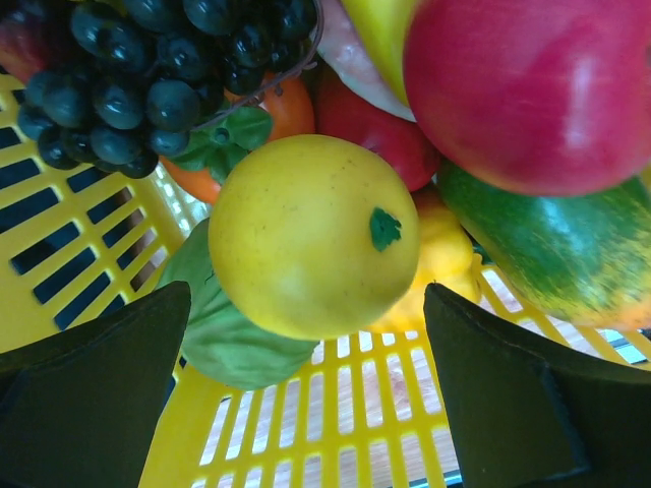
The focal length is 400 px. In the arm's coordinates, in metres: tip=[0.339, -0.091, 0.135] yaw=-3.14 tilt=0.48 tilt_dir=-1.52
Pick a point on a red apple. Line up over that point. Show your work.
Red apple: pixel (527, 88)
Where the gripper would land: (305, 293)
Offset right in the picture ~ 0.053 m
Offset up in the picture ~ 0.073 m
Picture right, in the arm's axes = (cos(yaw), sin(yaw)) = (cos(-3.14), sin(-3.14)) = (-1.000, -0.002)
Picture up, in the arm's axes = (-sin(yaw), cos(yaw)) = (0.002, -1.000)
Move = offset right * picture right + offset up * picture up = 0.053 * (-1.000, -0.002) + 0.073 * (0.002, -1.000) = (-0.053, -0.073) m
Goal = tip + move = (0.339, -0.091) + (-0.053, -0.073) = (0.286, -0.164) m
Length of the move = sqrt((-0.053)**2 + (-0.073)**2) = 0.090 m
Lined up before moving (within 0.02 m)? 0.090 >= 0.02, so no
